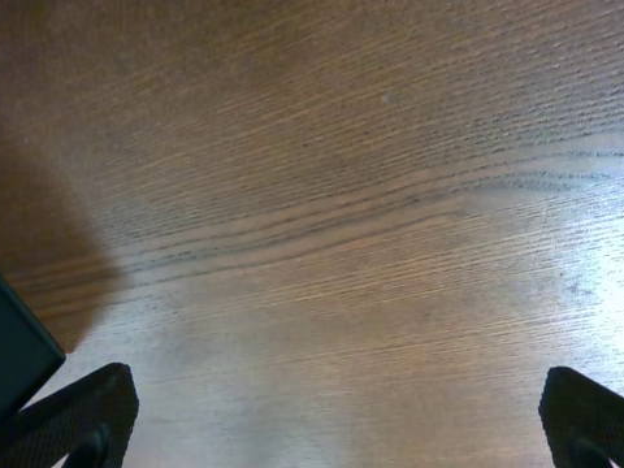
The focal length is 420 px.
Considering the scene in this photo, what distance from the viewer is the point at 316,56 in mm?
173

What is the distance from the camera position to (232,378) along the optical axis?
0.923ft

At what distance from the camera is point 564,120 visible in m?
0.164

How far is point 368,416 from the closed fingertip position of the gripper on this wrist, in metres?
0.201

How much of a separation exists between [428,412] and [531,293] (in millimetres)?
107

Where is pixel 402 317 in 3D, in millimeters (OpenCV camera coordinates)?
(50, 46, 229)

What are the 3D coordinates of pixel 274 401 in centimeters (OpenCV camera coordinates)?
(-2.4, 11.2, 28.4)

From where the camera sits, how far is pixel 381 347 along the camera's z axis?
24.3cm

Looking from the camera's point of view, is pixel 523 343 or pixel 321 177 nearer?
pixel 321 177

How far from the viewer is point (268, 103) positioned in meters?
0.186

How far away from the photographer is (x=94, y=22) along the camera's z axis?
7.27 inches

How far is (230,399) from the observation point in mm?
293

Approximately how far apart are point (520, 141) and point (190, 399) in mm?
266

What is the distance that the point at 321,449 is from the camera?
0.301 metres

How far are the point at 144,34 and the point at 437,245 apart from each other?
0.530 feet

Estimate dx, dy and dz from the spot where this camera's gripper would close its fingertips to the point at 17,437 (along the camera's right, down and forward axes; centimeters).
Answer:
(-4.9, -0.4, -3.0)

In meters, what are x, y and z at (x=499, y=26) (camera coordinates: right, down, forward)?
(0.071, -0.078, 0.154)

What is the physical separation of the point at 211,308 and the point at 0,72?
0.511 ft

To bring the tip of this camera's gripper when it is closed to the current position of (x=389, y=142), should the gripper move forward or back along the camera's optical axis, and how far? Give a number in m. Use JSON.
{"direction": "forward", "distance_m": 0.089}

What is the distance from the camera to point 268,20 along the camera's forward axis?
0.170 metres

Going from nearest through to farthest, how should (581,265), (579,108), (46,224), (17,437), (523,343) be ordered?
(17,437) < (579,108) < (581,265) < (523,343) < (46,224)

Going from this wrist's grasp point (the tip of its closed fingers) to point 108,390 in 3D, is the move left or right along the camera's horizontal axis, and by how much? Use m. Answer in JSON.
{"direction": "left", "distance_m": 0.046}

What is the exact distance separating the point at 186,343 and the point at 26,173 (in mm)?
131

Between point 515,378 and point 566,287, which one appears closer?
point 566,287

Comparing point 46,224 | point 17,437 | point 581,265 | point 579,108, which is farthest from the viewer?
point 46,224

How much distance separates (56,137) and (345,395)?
0.219 metres
